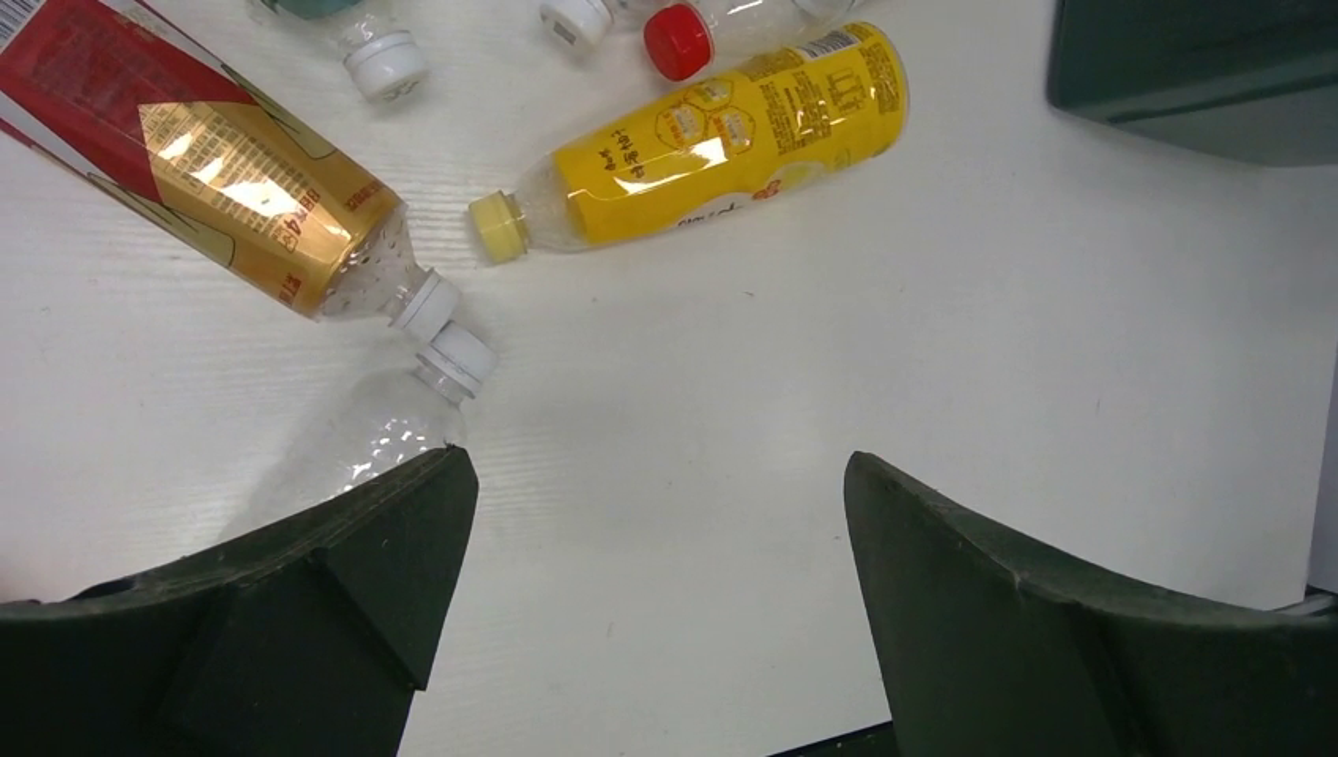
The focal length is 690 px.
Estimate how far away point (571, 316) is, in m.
0.361
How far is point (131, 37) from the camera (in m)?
0.229
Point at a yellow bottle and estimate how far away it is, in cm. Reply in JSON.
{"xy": [800, 114], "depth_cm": 31.8}
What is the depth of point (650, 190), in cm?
31.3
